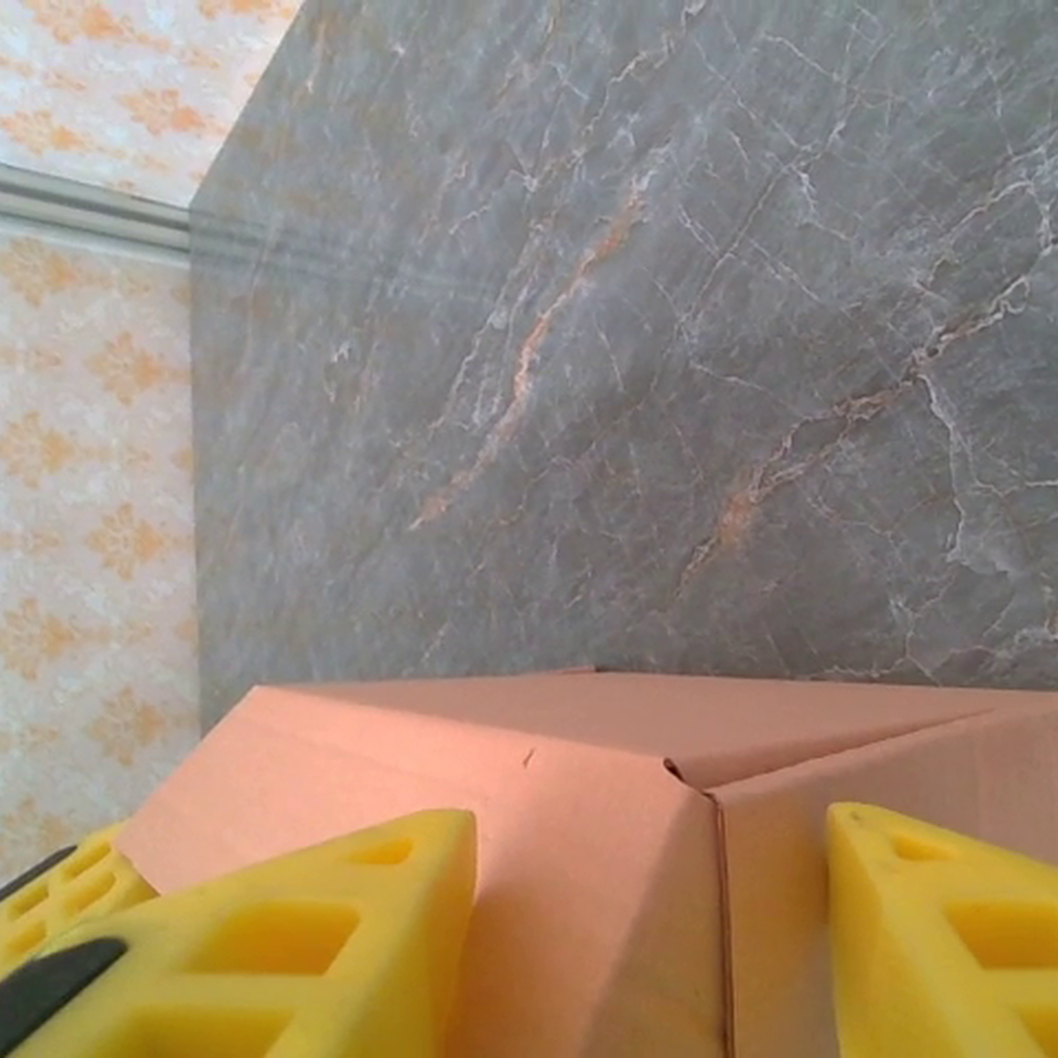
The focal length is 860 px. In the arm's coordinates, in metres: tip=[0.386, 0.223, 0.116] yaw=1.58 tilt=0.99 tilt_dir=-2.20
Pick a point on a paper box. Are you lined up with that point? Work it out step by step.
Paper box: at (649, 805)
Going straight down, the gripper lands at: (653, 845)
Error right in the picture ≈ 0.007 m
Error up in the picture ≈ 0.007 m
Picture right, in the arm's axes = (cos(yaw), sin(yaw)) = (cos(1.58), sin(1.58)) = (-0.009, 1.000)
Picture up, in the arm's axes = (-sin(yaw), cos(yaw)) = (-1.000, -0.009)
Move = error right × picture right + error up × picture up = 0.007 × (-0.009, 1.000) + 0.007 × (-1.000, -0.009) = (-0.007, 0.007) m
Goal = tip + move = (0.386, 0.223) + (-0.007, 0.007) = (0.379, 0.230) m
Distance to move = √((-0.007)² + 0.007²) = 0.010 m
Lined up (within 0.02 m)? 0.010 < 0.02, so yes
